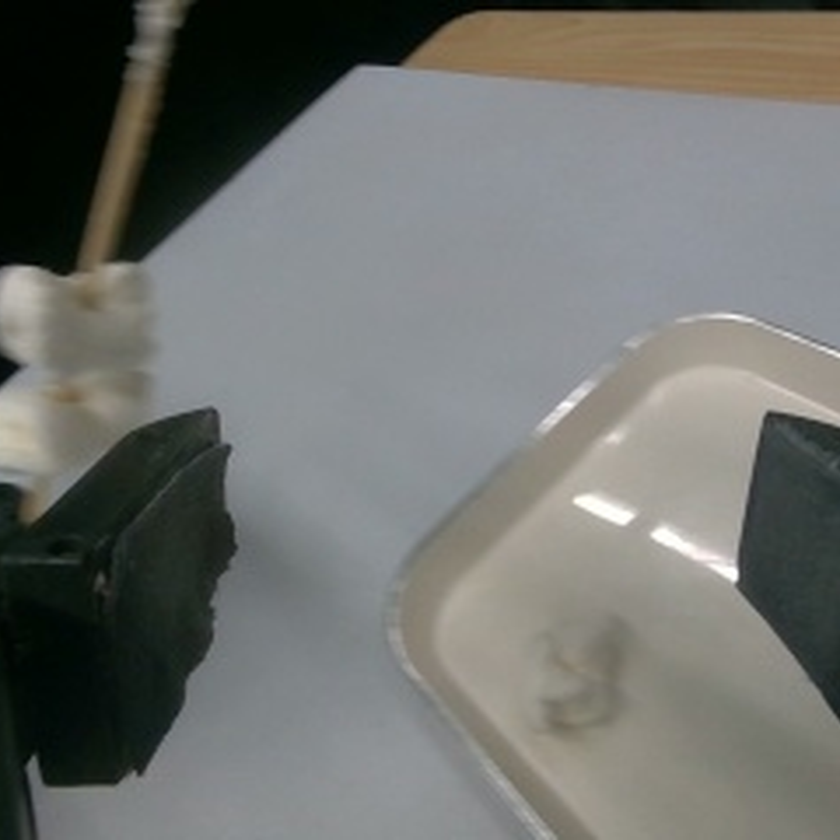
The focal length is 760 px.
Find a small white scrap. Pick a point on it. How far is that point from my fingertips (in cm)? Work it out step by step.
Where the fingertips would meet: pixel (468, 463), depth ≈ 11.2 cm
Small white scrap: pixel (575, 652), depth ≈ 20.9 cm
Ahead = object depth - fingertip depth = 20.9 - 11.2 = 9.7 cm
Right of the fingertips ≈ 3.7 cm
Down from the fingertips ≈ 5.8 cm
Total distance = √(ahead² + right² + down²) = √(9.7² + 3.7² + 5.8²) = 11.9 cm
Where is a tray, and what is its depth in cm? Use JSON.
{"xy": [593, 533], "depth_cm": 23.1}
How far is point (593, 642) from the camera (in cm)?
20.9
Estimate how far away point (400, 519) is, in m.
0.268
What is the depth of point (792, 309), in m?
0.254
